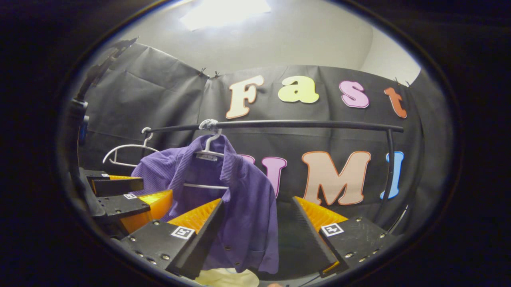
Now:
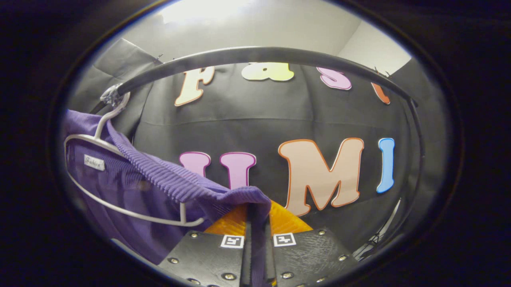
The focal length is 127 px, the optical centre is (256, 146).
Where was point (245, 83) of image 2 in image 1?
[281, 104]
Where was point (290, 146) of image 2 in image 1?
[310, 156]
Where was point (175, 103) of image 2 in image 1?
[227, 116]
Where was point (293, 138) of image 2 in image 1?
[314, 149]
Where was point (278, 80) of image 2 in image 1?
[306, 102]
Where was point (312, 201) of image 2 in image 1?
[323, 197]
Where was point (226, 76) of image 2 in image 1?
[266, 96]
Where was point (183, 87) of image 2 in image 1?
[232, 103]
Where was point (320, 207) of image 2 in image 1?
[328, 202]
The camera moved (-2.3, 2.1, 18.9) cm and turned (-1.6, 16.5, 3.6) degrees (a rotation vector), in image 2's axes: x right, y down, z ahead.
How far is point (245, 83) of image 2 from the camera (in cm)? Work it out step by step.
Same point in image 1: (281, 104)
Lens distortion: too large to triangulate
Depth ≈ 49.7 cm
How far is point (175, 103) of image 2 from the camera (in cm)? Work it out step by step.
Same point in image 1: (227, 116)
Lens distortion: too large to triangulate
Depth ≈ 51.8 cm
